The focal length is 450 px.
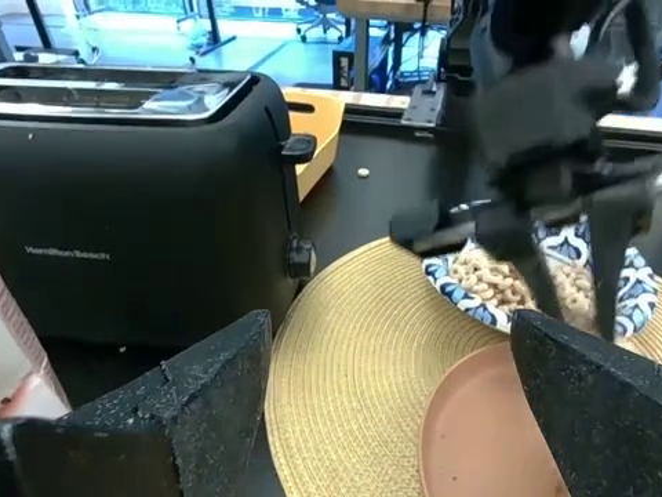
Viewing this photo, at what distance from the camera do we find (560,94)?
0.611 feet

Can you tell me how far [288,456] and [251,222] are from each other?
0.146 m

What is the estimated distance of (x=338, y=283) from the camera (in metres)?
0.401

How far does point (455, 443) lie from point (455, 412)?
0.022m

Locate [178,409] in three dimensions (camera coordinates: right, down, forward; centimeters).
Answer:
(-2.1, 2.2, 6.2)

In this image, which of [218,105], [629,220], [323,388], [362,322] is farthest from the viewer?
[362,322]

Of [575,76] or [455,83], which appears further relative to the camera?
[455,83]

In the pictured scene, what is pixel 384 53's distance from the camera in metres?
2.733

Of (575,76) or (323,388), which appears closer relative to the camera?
(575,76)

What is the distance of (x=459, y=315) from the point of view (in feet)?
1.212

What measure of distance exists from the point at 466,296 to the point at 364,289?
0.100 meters

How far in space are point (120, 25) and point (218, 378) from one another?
514.1 cm

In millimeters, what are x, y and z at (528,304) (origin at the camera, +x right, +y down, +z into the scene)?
(161, 45, 354)

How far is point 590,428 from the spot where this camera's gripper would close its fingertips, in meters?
0.047

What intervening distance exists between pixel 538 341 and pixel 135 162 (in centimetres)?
22.4

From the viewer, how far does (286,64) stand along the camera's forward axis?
349.4cm

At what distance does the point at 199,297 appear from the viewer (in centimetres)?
29.5

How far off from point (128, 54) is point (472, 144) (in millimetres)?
3705

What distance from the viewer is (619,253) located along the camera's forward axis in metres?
0.213

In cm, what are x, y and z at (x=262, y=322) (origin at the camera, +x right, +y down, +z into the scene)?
(-1.5, 1.6, 9.8)

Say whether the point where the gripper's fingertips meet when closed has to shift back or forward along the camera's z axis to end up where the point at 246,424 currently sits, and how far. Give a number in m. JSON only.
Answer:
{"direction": "back", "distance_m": 0.022}

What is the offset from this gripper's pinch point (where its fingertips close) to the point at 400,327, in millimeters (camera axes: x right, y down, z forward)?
(41, 44, 250)

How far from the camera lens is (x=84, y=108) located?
262 millimetres

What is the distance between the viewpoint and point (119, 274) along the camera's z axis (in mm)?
291

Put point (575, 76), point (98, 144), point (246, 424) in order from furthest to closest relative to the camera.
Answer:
1. point (98, 144)
2. point (575, 76)
3. point (246, 424)

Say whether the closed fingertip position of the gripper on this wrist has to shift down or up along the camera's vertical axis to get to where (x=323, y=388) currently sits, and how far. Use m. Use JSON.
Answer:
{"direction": "down", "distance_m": 0.079}

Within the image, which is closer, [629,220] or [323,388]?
[629,220]
